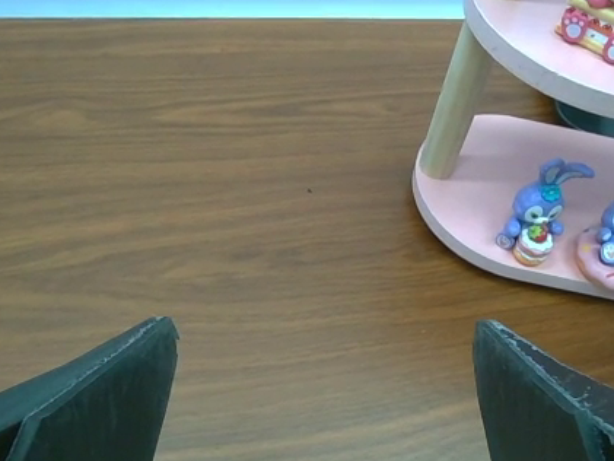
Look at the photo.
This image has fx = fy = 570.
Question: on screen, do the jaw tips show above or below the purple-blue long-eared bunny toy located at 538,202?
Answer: below

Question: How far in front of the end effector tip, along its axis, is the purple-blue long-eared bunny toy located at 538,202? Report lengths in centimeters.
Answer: 20.9 cm

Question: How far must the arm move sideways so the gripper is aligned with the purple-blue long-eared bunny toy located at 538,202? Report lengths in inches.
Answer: 5.5 in to the right

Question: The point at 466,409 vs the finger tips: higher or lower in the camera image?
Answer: lower

